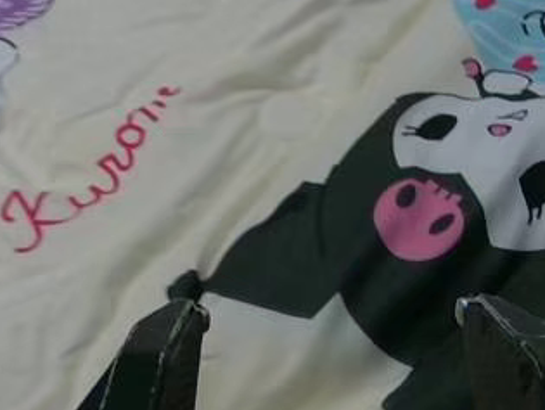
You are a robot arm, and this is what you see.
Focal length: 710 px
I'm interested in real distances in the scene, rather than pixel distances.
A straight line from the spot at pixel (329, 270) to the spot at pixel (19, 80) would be 0.287 m long.
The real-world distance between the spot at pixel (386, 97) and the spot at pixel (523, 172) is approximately 0.086 m.
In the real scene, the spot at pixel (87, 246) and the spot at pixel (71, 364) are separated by 0.069 m, point to point.
